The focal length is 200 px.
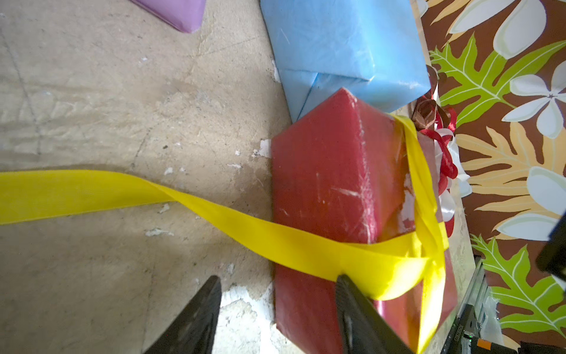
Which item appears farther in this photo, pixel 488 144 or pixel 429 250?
pixel 488 144

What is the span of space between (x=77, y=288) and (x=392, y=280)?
138mm

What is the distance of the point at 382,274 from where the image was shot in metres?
0.084

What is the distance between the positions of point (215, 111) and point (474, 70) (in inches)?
27.43

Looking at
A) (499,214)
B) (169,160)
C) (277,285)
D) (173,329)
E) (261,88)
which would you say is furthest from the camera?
(499,214)

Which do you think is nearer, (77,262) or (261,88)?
(77,262)

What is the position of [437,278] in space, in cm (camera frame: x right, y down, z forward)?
(8.1, 5.1, 10.3)

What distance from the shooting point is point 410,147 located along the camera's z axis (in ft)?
0.411

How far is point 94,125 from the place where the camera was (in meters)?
0.099

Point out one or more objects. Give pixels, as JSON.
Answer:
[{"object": "yellow ribbon", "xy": [276, 242]}]

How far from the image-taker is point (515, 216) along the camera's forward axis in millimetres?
484

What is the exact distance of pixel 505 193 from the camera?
49.4 cm

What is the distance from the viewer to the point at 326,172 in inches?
4.34

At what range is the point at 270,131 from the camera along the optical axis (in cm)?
16.5

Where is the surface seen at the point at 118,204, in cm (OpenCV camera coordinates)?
(-8.1, 1.4, 9.8)

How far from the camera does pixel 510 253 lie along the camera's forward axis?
0.497 m

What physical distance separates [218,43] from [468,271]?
0.644m

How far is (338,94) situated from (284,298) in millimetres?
124
